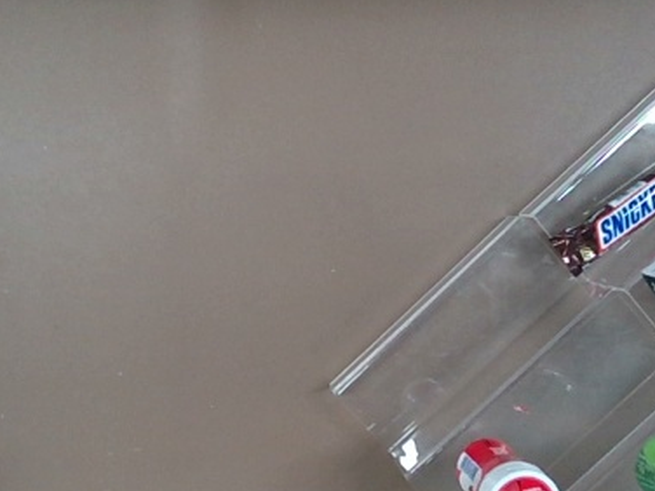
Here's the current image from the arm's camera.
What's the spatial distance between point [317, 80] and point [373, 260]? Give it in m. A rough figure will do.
0.16 metres

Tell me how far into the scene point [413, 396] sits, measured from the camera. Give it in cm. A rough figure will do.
61 centimetres

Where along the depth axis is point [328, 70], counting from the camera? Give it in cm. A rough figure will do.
61 centimetres

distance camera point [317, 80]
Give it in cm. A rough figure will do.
61 centimetres

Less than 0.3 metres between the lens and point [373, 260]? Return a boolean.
false

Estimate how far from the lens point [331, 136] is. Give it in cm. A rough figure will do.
61 centimetres

